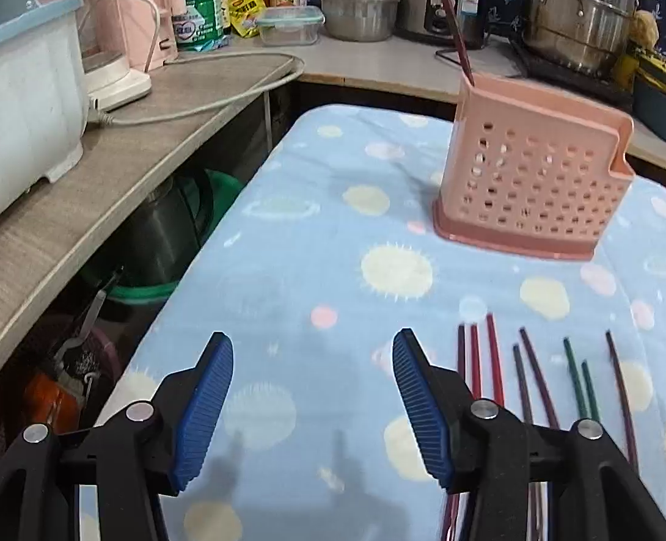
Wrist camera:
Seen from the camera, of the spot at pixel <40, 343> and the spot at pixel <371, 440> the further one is the spot at pixel <40, 343>.
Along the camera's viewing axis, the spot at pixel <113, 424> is 0.07 m out.
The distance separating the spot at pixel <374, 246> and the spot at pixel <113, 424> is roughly 0.28 m.
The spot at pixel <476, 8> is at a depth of 0.66 m.
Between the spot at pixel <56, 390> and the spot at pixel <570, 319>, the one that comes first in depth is the spot at pixel <570, 319>.
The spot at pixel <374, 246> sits 0.33 m from the camera.
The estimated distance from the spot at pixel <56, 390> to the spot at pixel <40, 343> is 0.21 m.
